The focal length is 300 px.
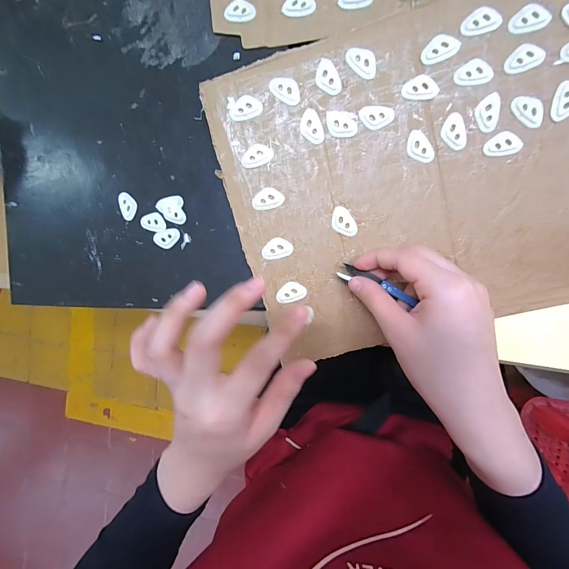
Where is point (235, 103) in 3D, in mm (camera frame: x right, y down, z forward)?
(-39, -142, 238)

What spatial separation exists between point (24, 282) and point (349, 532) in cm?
37.6

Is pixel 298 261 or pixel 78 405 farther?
pixel 78 405

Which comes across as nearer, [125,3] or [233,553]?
[233,553]

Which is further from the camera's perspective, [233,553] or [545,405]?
[545,405]

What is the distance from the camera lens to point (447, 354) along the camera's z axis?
18.4cm

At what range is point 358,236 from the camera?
251mm

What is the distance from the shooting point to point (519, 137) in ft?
0.729

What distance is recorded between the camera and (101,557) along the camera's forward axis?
0.842ft

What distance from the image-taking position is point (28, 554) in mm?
1247

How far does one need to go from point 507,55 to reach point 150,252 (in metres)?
0.321

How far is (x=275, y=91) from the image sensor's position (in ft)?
0.766

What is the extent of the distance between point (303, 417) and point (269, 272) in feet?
0.776

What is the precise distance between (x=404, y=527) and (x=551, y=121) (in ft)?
1.040

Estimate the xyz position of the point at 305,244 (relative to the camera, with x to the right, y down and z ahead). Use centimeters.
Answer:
(1.7, -3.4, 25.6)

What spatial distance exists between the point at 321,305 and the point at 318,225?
69 mm

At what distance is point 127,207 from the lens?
0.286 m

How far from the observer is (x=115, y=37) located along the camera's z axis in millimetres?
278

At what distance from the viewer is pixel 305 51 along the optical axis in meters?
0.228

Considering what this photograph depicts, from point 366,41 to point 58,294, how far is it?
0.354 meters

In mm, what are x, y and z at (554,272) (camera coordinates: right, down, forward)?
(215, -10, 241)

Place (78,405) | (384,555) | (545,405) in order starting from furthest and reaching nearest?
(78,405) → (545,405) → (384,555)

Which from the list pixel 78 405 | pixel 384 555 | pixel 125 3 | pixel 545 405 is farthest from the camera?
pixel 78 405
